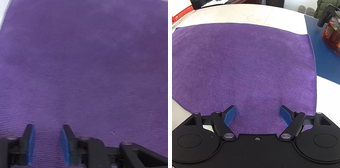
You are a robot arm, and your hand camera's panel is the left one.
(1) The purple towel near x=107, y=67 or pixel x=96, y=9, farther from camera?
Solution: My answer is pixel x=96, y=9.
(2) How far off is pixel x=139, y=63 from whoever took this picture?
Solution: 0.222 meters from the camera.
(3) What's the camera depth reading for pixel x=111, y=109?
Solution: I'd estimate 0.185 meters.
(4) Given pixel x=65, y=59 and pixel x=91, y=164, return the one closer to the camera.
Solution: Pixel x=91, y=164 is nearer.
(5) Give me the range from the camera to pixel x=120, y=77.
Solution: Roughly 0.208 meters from the viewpoint.
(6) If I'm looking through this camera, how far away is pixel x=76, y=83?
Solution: Roughly 0.196 meters from the viewpoint.
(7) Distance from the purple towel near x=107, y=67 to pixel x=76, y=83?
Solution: Close to 0.042 meters.
